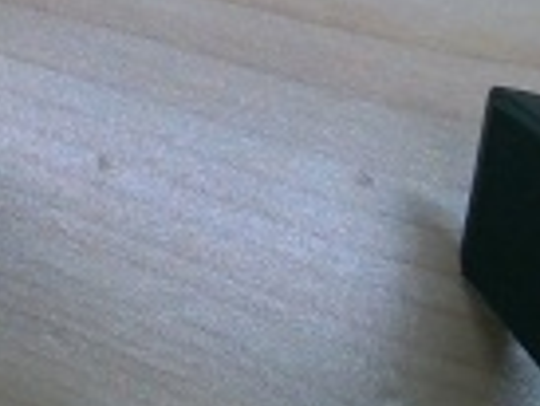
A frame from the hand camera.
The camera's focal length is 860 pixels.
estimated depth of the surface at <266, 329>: 4.0 inches
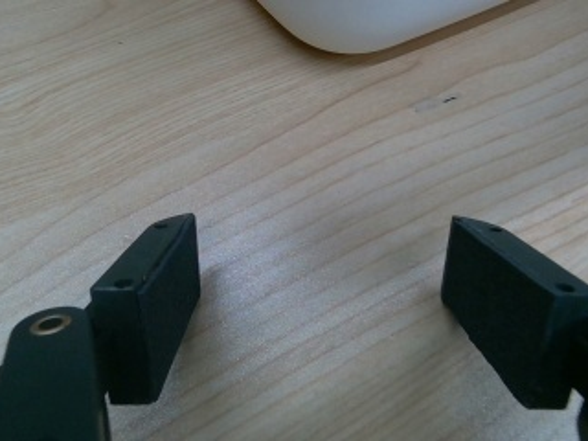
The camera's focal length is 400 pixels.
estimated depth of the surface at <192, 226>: 3.5 inches
